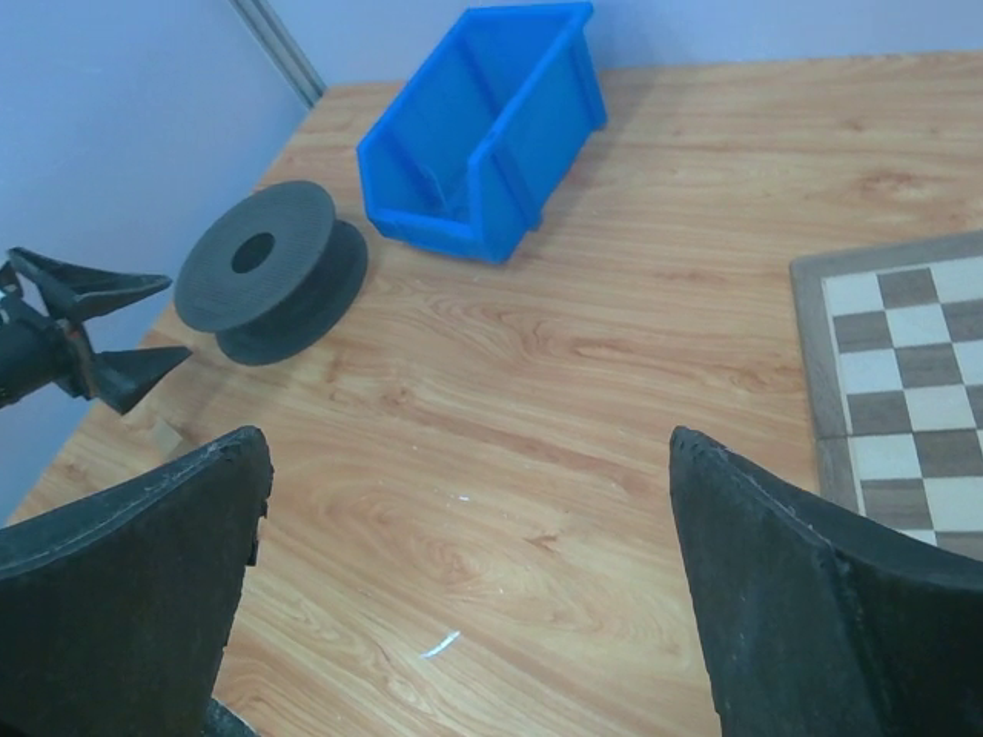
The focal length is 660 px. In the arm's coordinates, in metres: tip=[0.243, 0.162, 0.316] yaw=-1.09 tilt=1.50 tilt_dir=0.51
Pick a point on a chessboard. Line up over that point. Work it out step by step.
Chessboard: pixel (971, 330)
Going straight down, the gripper lands at: (683, 678)
Error right in the picture ≈ 0.206 m
Error up in the picture ≈ 0.174 m
Picture right, in the arm's axes = (cos(yaw), sin(yaw)) = (cos(-1.09), sin(-1.09)) = (0.462, -0.887)
Picture up, in the arm's axes = (-sin(yaw), cos(yaw)) = (0.887, 0.462)
Move = error right · picture right + error up · picture up = 0.206 · (0.462, -0.887) + 0.174 · (0.887, 0.462) = (0.250, -0.102) m
Target = tip + move = (0.243, 0.162) + (0.250, -0.102) = (0.493, 0.060) m
Length of the move = √(0.250² + (-0.102)²) = 0.270 m
Lined up before moving (within 0.02 m)? 0.270 ≥ 0.02, so no
